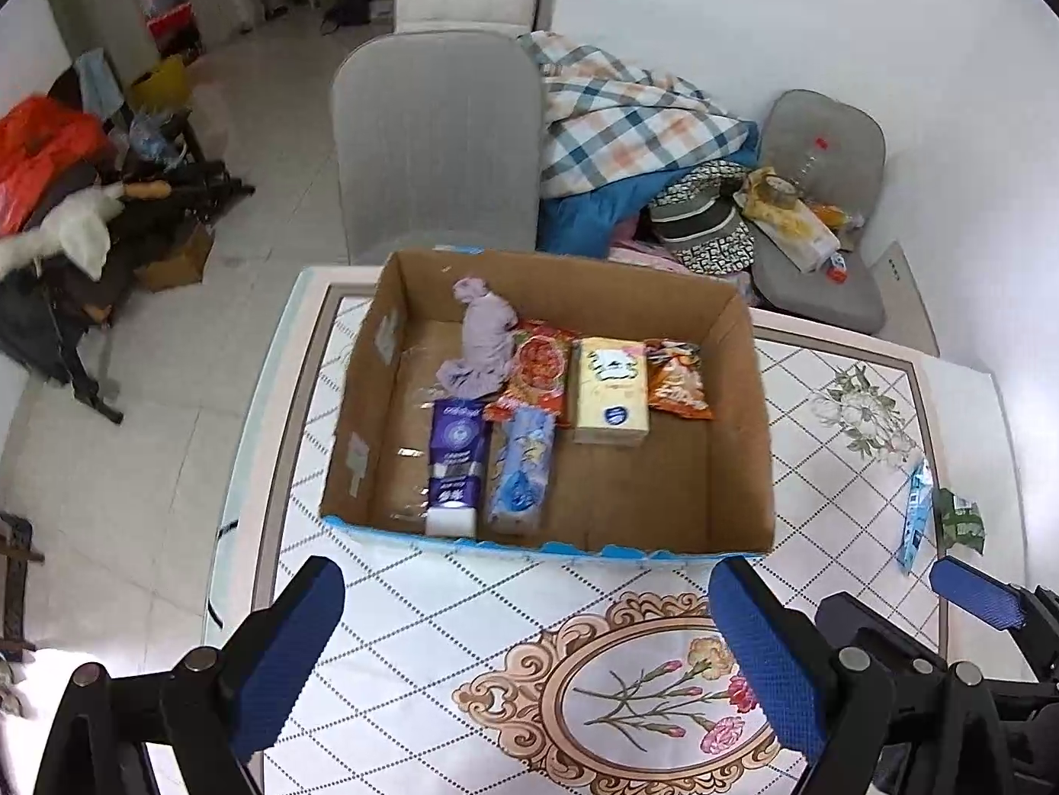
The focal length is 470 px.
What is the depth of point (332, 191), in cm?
150.2
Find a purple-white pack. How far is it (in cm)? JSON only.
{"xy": [457, 468], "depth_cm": 39.3}
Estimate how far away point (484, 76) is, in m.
0.59
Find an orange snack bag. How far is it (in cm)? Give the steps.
Position in the image: (678, 380)
Endpoints: (676, 341), (681, 417)
Size in the image = sqrt((681 - 676)^2 + (417 - 341)^2) = 76 px
Real size: about 7.0 cm
Depth = focal length * real size / size in the image = 470 * 7.0 / 76 = 43.3 cm
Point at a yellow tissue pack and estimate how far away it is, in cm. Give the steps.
Position in the image: (609, 391)
Endpoints: (608, 338), (608, 445)
Size in the image = 445 - 338 = 107 px
Real size: about 9.8 cm
Depth = focal length * real size / size in the image = 470 * 9.8 / 107 = 43.0 cm
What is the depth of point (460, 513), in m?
0.37
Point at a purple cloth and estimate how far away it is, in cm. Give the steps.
Position in the image: (483, 346)
Endpoints: (468, 400), (490, 288)
Size in the image = sqrt((490 - 468)^2 + (400 - 288)^2) = 114 px
Real size: about 10.4 cm
Depth = focal length * real size / size in the image = 470 * 10.4 / 114 = 42.9 cm
